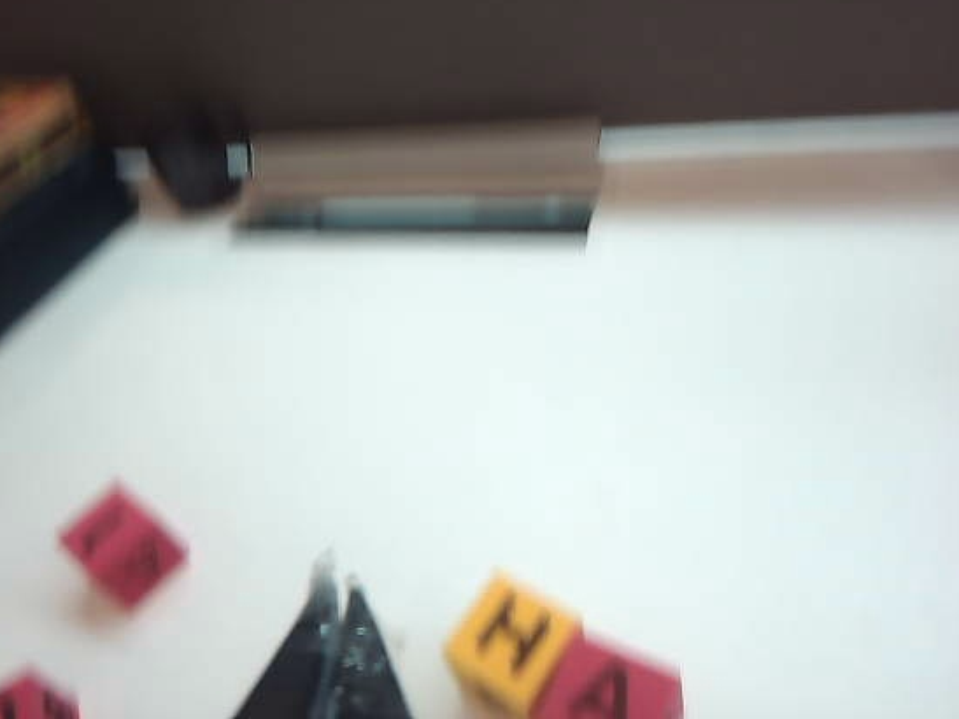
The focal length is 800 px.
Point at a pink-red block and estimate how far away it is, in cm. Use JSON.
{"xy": [598, 683], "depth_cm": 35.7}
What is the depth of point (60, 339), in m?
0.753
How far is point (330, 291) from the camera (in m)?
0.705
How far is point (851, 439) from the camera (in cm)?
47.1
